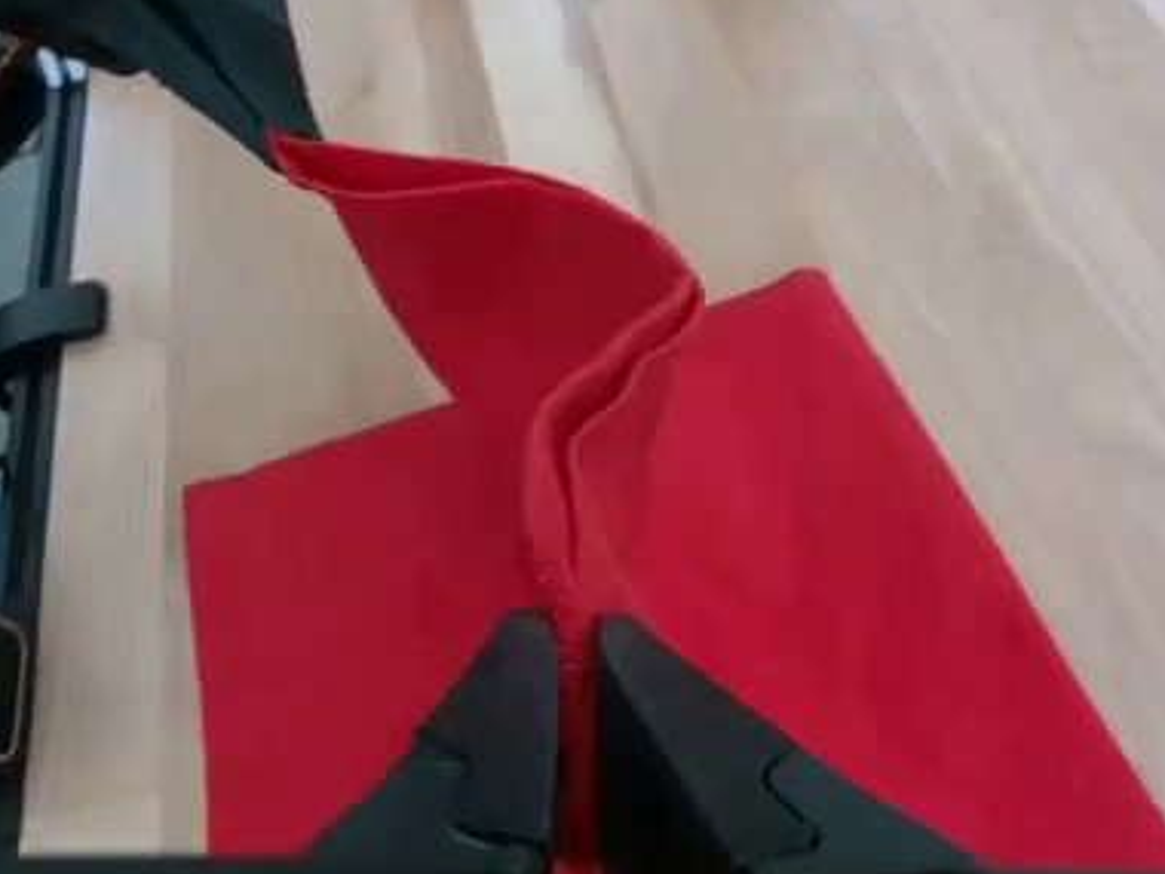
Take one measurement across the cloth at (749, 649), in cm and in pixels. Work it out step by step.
Physical size ≈ 27.7 cm
Endpoints: (184, 504), (1114, 743)
Size in the image = sqrt((1114 - 184)^2 + (743 - 504)^2) = 960 px
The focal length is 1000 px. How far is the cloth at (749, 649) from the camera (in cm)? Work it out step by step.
Depth = focal length * physical size / size in the image = 1000 * 27.7 / 960 = 28.9 cm
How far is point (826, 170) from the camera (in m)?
0.35
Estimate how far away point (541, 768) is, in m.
0.07
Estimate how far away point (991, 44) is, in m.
0.36
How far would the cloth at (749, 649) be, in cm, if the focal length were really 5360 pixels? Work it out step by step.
Depth = focal length * physical size / size in the image = 5360 * 27.7 / 960 = 154.7 cm
